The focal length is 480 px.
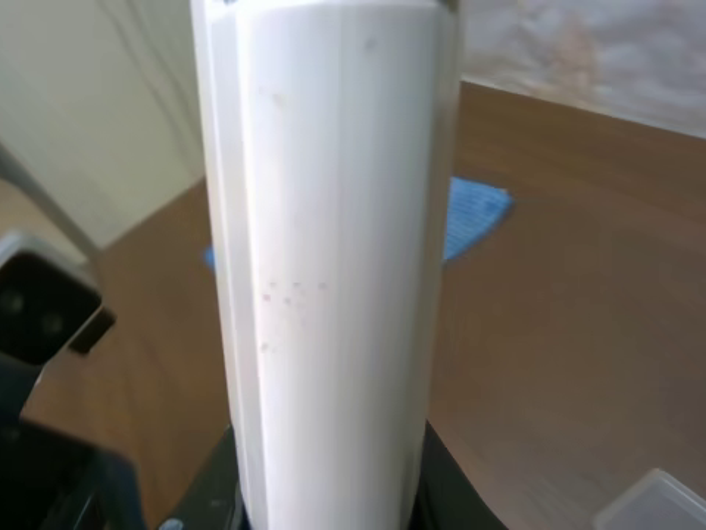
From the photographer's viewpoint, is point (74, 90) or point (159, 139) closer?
point (74, 90)

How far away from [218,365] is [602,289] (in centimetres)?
39.3

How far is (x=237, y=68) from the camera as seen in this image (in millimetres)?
48

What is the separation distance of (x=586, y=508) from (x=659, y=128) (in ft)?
1.42

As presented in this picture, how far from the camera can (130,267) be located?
2.352 feet

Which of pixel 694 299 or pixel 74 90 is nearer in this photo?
pixel 694 299

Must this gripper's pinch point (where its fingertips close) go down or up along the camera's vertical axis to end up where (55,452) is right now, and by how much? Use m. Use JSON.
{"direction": "down", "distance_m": 0.048}

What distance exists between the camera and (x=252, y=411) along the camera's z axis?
0.06 meters

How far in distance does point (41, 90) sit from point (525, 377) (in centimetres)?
143.3

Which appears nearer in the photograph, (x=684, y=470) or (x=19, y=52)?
(x=684, y=470)

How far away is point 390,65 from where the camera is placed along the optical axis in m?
0.05

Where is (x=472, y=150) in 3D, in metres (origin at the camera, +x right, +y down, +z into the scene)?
(0.156, -0.149, 0.641)

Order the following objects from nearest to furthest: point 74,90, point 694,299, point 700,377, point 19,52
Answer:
1. point 700,377
2. point 694,299
3. point 19,52
4. point 74,90

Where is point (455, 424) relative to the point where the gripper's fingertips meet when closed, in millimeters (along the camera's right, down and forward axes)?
(89, 101, 304)

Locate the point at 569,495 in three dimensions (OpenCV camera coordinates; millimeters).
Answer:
(152, 162, 345)

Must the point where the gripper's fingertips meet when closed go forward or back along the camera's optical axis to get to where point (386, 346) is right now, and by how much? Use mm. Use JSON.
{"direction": "back", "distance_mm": 41}

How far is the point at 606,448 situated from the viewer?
358 mm

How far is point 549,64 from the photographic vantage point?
62.8 centimetres

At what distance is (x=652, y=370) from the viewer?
1.264 ft

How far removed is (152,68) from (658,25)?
1340 mm

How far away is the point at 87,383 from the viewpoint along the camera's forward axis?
577 mm

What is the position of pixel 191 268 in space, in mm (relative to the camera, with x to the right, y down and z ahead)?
(-226, 5, 664)

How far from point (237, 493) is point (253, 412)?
0.066ft

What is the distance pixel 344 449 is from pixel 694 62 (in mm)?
594

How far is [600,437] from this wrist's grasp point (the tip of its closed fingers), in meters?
0.34

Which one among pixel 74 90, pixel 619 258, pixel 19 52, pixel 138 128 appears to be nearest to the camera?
pixel 619 258

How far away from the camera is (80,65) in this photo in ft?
4.27
